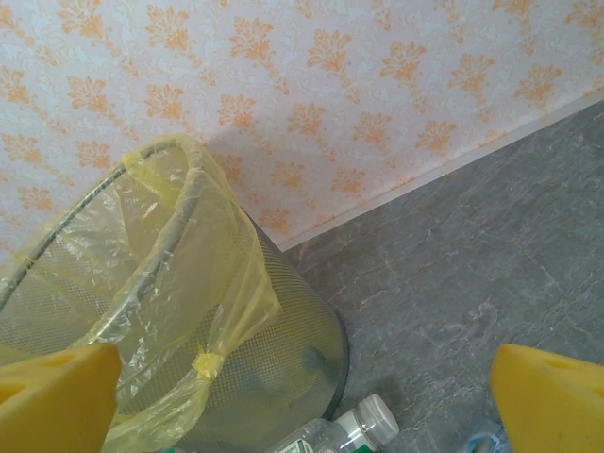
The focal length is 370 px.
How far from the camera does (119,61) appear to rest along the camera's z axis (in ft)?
1.456

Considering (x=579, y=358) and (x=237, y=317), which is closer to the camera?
(x=237, y=317)

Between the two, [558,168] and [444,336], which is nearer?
[444,336]

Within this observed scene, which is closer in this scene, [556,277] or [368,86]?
[556,277]

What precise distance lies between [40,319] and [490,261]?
0.473m

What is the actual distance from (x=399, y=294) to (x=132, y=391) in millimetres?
315

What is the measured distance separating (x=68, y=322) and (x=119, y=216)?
0.400 feet

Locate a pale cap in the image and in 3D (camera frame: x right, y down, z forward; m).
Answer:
(363,425), at (0.053, 0.183, 0.333)

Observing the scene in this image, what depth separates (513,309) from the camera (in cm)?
36.5

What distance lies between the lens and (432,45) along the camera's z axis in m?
0.449

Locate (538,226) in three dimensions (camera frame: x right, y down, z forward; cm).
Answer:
(25.6, 0.3, 40.3)

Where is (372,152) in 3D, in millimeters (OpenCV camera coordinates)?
(99, -105, 548)

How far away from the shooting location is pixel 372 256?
0.508m

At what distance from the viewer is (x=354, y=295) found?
0.484 meters

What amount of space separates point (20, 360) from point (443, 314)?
409 mm

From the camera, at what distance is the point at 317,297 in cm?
42.3

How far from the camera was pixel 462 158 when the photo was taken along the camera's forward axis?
0.536 metres

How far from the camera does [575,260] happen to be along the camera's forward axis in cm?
36.2

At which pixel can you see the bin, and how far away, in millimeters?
(190,311), 231 millimeters
